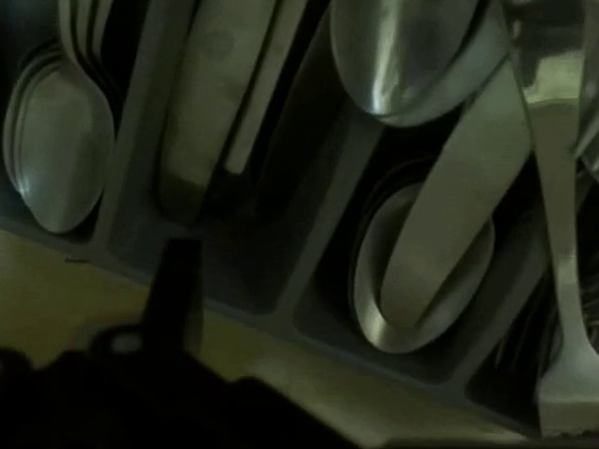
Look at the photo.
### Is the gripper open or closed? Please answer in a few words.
It cannot be determined clearly.

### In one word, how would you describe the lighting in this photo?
Dim

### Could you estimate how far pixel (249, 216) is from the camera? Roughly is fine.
Roughly 0.28 metres

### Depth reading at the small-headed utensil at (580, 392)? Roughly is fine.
Roughly 0.24 metres

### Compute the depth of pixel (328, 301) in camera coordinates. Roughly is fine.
Roughly 0.26 metres

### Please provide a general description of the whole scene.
The photo shows a grey cutlery tray with several compartments, seen from above at an angle. The compartments hold metal spoons, knives and other utensils, some of which lie across the dividers. A dark shape, apparently part of the gripper, extends into view from the lower left over a pale yellowish surface.

